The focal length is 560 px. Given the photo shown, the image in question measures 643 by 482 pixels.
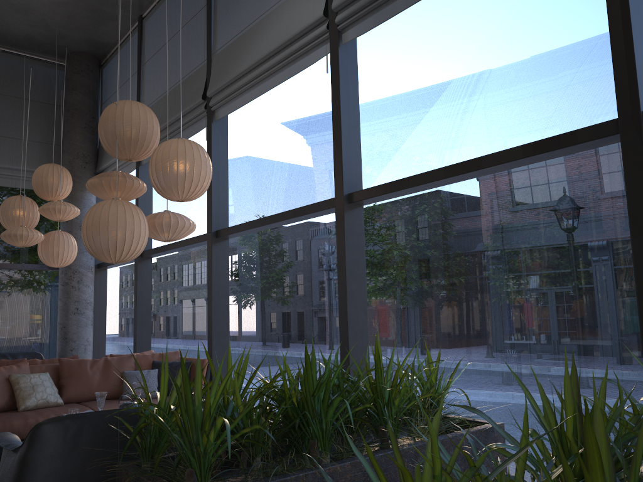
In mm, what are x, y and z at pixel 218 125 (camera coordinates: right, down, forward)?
(-1093, -1227, 5929)

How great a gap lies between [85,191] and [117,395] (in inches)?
167

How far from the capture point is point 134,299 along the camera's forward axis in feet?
23.9

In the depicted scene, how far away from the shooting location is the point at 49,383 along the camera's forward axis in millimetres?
4996

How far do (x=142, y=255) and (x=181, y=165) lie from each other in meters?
3.67

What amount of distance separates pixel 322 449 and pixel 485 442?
1.00 meters

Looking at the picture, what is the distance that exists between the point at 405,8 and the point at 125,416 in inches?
121

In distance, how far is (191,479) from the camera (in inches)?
78.2

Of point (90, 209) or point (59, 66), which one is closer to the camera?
point (90, 209)

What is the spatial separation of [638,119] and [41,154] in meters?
8.51

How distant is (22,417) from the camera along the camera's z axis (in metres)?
4.51

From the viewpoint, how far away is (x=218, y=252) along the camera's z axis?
5745mm

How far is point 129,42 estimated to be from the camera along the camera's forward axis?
26.7ft

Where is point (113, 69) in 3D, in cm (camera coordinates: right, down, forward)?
(-321, -265, 862)

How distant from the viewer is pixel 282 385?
247 cm

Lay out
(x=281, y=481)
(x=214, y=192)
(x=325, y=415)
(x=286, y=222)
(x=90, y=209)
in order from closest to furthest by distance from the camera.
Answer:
(x=281, y=481) < (x=325, y=415) < (x=90, y=209) < (x=286, y=222) < (x=214, y=192)

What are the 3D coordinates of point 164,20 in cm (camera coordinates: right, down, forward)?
(-200, -282, 712)

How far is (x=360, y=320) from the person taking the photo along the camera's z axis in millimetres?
4086

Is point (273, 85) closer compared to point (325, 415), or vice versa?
point (325, 415)

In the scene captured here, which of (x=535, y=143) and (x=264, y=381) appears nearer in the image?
(x=264, y=381)

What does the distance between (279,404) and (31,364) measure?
4.03 m

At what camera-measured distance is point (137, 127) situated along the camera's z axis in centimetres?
423

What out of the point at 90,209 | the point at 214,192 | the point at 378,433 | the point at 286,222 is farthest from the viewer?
the point at 214,192
